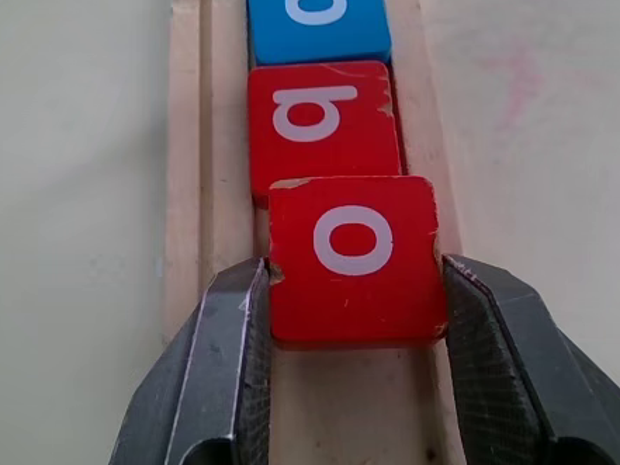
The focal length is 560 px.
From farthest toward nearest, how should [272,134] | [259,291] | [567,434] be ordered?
[272,134] → [259,291] → [567,434]

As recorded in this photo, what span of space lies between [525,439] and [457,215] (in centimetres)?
6.4

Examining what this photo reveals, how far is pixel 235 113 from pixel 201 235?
1.17 inches

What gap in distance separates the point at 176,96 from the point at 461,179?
6.8 centimetres

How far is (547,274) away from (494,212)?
0.02m

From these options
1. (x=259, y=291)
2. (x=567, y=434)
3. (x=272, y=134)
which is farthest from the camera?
(x=272, y=134)

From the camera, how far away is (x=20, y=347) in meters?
0.12

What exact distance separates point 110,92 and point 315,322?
3.17 inches

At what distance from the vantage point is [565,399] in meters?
0.06

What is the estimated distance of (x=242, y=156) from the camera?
0.403 ft

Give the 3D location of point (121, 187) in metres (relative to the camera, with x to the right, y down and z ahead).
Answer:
(-0.043, -0.010, 0.126)

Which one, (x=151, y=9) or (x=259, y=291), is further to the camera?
(x=151, y=9)

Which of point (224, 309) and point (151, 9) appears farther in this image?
point (151, 9)

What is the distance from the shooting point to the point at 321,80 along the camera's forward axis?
123 mm

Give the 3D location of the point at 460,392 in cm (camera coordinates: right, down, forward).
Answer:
(2.4, 2.5, 8.7)

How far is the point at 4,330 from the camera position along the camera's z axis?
0.12 meters

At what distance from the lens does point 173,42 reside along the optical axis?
13.4cm

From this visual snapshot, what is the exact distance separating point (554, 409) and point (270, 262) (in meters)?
0.05

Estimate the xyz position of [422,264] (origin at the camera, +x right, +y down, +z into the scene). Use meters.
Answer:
(0.020, 0.006, 0.098)

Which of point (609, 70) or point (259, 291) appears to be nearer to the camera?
point (259, 291)

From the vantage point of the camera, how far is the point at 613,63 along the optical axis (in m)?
0.13

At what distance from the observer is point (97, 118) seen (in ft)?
0.43

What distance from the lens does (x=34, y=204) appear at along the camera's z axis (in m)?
0.12
